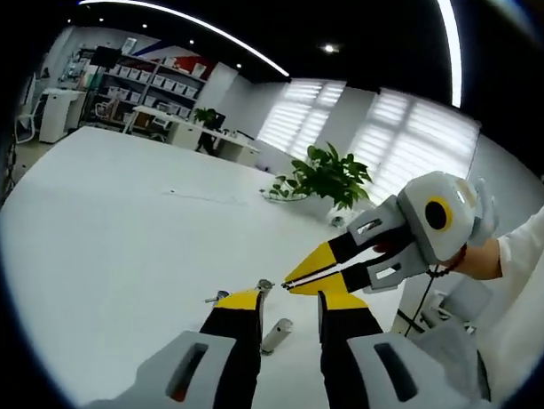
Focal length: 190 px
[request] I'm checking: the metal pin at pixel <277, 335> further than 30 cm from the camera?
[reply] no
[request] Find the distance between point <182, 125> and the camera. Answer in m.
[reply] 2.408 m
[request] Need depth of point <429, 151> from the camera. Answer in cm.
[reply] 169.7 cm
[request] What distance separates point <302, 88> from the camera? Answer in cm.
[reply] 358.8 cm
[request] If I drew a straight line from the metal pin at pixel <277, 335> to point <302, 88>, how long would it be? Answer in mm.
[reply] 4427 mm
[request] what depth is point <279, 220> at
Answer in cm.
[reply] 63.5 cm
